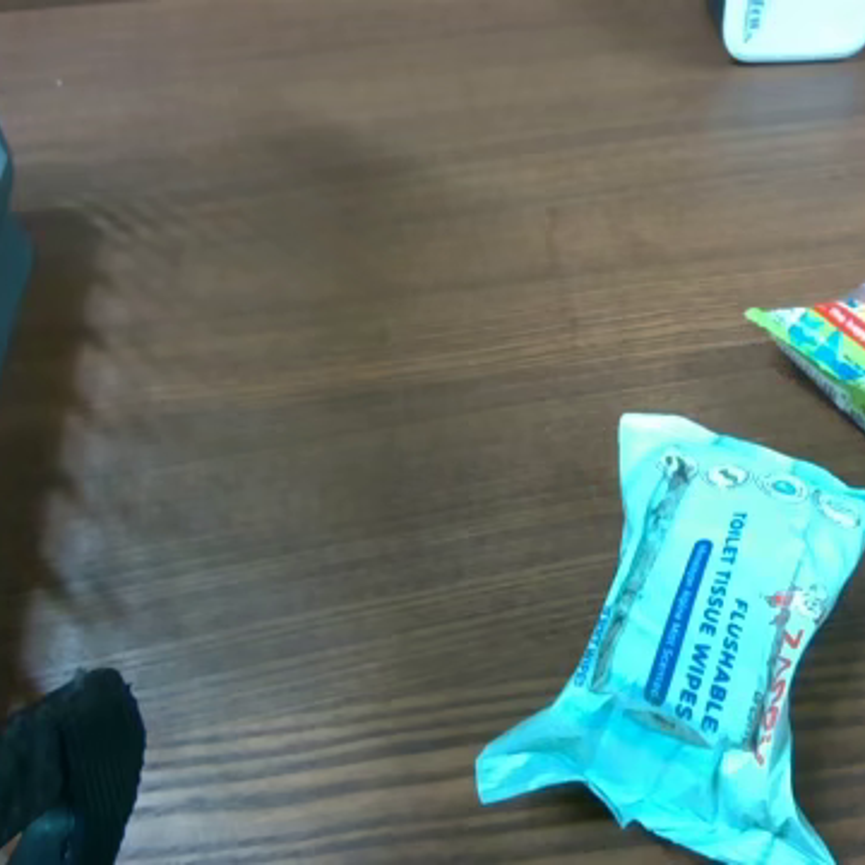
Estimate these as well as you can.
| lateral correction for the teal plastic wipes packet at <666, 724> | Right. |
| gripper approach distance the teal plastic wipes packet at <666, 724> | 6 centimetres. |
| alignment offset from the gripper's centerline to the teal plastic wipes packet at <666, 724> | Right by 3 centimetres, down by 6 centimetres. |
